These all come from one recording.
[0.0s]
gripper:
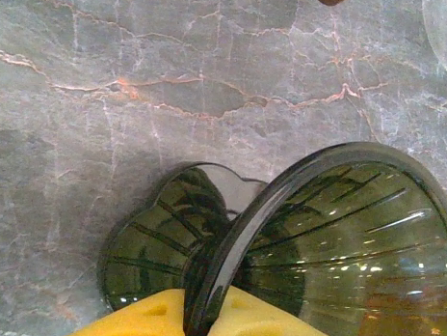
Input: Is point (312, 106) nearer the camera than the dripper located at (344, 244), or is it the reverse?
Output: The dripper located at (344, 244)
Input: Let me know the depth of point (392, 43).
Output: 233 mm
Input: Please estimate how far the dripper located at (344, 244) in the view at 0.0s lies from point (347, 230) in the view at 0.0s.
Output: 6 mm
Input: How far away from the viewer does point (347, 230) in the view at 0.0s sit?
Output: 132 mm
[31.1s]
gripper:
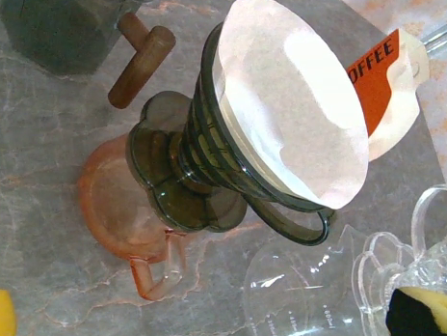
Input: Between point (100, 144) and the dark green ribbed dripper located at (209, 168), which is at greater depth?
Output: Point (100, 144)
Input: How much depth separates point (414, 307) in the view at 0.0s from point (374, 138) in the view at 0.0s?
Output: 97 mm
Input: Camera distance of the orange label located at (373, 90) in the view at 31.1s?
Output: 534 mm
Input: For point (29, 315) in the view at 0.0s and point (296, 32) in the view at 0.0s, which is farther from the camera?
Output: Point (296, 32) in the view at 0.0s
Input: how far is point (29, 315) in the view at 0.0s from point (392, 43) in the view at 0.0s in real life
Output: 237 mm
